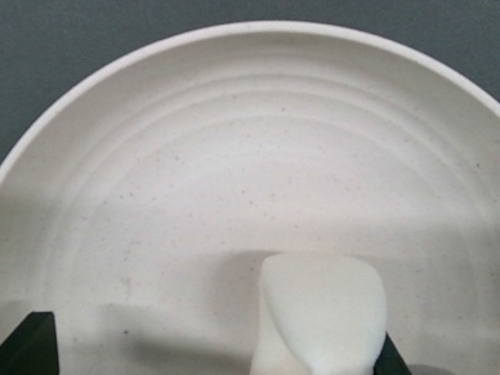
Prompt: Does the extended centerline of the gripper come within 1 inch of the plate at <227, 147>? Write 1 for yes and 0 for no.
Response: 0

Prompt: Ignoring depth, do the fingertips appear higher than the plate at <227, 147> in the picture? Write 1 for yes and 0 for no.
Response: 0

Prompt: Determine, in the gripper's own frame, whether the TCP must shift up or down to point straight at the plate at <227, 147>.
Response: up

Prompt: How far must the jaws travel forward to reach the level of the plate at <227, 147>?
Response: 1.2 centimetres

